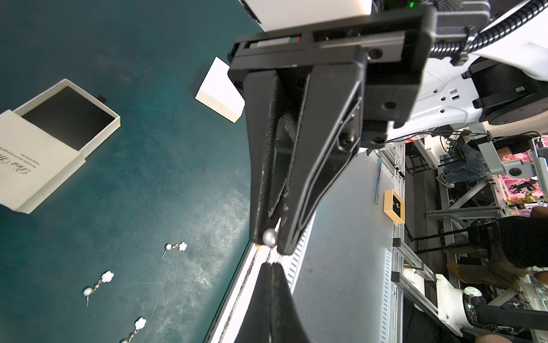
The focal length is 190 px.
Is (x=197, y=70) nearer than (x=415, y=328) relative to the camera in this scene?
Yes

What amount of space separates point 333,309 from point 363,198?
32.7cm

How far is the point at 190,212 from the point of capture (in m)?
0.329

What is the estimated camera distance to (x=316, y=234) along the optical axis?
479 mm

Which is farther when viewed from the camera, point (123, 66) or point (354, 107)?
point (123, 66)

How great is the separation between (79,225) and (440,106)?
0.585 meters

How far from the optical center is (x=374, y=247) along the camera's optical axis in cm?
60.9

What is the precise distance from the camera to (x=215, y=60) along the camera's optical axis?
1.292 ft

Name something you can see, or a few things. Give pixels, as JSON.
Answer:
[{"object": "open drawer-style jewelry box", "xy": [42, 157]}]

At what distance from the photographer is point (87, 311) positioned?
0.770ft

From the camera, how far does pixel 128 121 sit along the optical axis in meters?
0.309

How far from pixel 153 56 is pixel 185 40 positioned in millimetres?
84

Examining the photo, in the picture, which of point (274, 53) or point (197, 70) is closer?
point (274, 53)

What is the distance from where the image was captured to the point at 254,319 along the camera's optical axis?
62 mm

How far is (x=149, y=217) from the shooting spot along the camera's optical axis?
0.962ft

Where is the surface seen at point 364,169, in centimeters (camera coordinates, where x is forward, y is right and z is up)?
(69.2, 33.6, -1.3)

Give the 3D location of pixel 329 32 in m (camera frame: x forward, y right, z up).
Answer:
(0.093, 0.028, 0.060)

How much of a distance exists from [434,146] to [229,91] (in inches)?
48.37
